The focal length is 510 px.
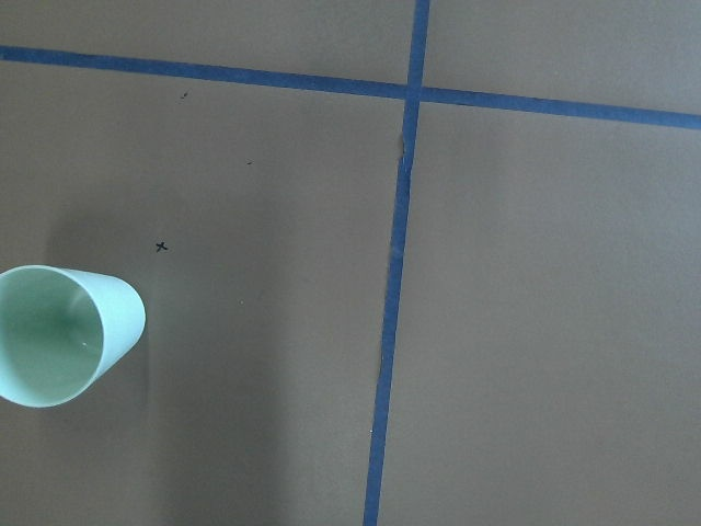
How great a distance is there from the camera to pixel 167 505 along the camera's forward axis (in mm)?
362

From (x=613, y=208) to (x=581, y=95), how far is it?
84 millimetres

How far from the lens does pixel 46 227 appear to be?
1.162ft

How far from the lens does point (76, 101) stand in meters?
0.352

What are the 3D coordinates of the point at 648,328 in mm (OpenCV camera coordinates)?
(215, 48, 366)

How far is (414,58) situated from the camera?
356 mm

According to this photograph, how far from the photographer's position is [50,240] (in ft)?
1.163

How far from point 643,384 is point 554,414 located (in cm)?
6.9

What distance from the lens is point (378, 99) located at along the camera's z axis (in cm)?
35.6

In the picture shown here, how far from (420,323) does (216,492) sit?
7.46 inches

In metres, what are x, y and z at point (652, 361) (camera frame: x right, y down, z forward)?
(0.218, 0.072, 0.366)

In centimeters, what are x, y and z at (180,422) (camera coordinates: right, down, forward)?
(-12.2, 11.5, 36.0)

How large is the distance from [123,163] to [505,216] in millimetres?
272

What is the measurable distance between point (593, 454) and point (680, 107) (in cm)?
25.7

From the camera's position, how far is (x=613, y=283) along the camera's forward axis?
0.364 metres

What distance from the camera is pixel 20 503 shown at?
1.180ft

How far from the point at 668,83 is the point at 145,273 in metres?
0.396

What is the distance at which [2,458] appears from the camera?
358mm
